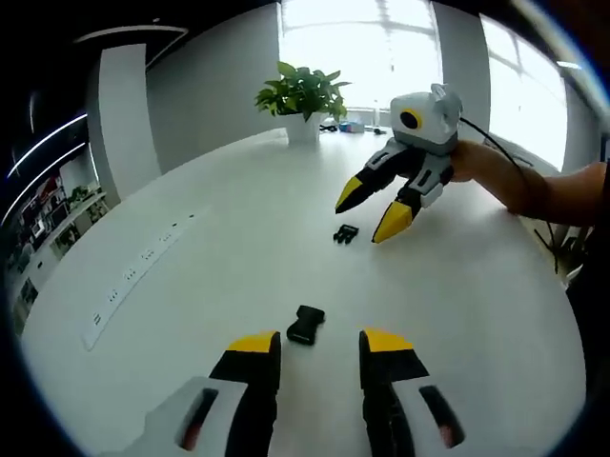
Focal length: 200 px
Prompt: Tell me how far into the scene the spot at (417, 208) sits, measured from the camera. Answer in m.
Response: 0.193

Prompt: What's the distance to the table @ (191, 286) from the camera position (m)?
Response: 0.175

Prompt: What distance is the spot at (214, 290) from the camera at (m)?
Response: 0.170

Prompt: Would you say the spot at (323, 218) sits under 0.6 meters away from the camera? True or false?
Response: True.

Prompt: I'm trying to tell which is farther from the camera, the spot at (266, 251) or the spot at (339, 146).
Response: spot at (339, 146)

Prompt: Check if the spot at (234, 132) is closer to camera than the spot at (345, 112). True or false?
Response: False.

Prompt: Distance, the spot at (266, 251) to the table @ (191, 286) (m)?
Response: 0.090

